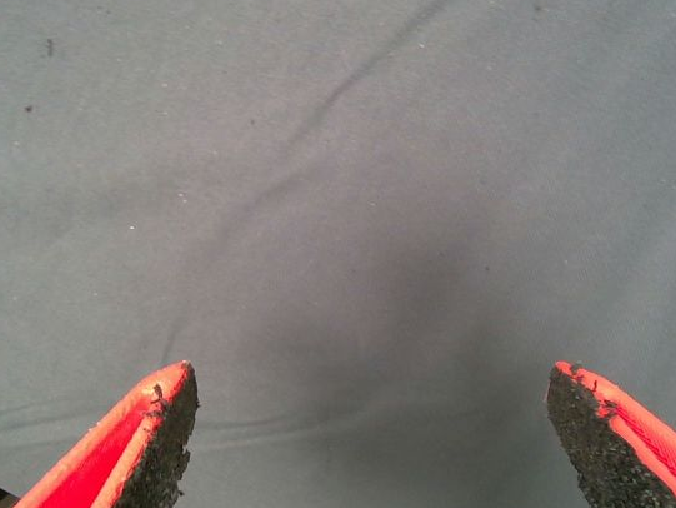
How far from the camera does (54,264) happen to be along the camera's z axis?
0.605ft

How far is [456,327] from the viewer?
188 millimetres

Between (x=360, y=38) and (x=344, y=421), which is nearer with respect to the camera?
(x=360, y=38)

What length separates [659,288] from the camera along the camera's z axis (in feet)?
0.606

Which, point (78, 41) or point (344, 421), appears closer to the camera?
point (78, 41)

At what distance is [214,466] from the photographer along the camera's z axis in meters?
0.201

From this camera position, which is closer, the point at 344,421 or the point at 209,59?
the point at 209,59

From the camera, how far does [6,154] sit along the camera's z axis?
177 mm

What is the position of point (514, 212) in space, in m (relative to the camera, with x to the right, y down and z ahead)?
(0.065, -0.015, 0.180)

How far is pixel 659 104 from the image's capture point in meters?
0.173

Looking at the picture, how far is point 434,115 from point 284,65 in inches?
2.20

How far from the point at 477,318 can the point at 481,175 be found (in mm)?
54

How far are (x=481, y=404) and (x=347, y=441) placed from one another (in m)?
0.057

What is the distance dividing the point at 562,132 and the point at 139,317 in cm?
17.4

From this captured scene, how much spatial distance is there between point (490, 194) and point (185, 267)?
118mm

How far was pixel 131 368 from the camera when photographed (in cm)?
19.2

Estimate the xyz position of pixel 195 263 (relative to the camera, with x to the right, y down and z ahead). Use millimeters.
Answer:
(-55, 4, 184)

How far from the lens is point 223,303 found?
0.614ft

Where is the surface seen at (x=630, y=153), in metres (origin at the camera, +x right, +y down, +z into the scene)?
(0.106, -0.037, 0.176)

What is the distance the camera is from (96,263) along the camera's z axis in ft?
0.604

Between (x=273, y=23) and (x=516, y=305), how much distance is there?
137 millimetres
